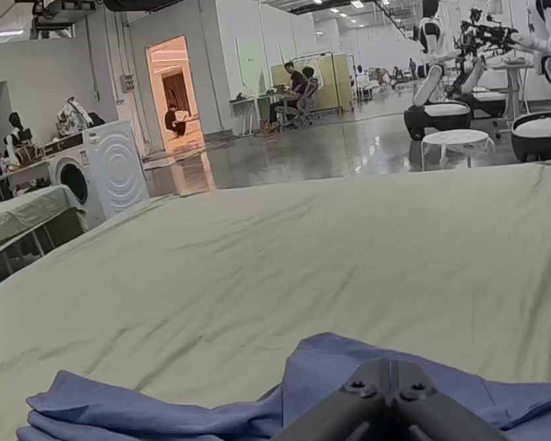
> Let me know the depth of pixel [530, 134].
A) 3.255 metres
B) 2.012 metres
B)
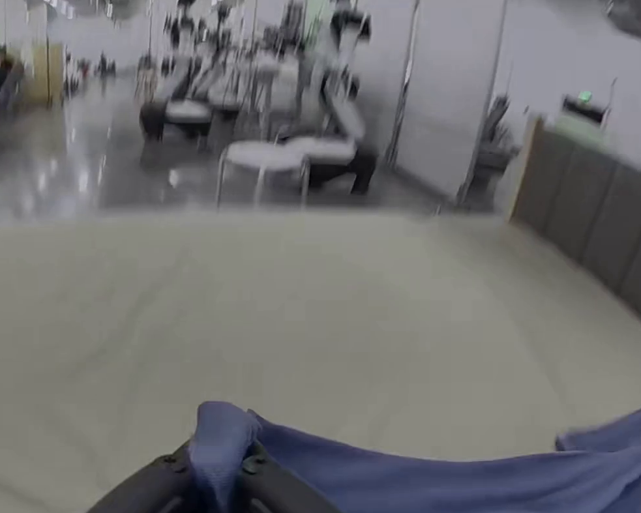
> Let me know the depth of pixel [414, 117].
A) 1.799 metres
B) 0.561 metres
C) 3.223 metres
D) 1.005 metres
C)
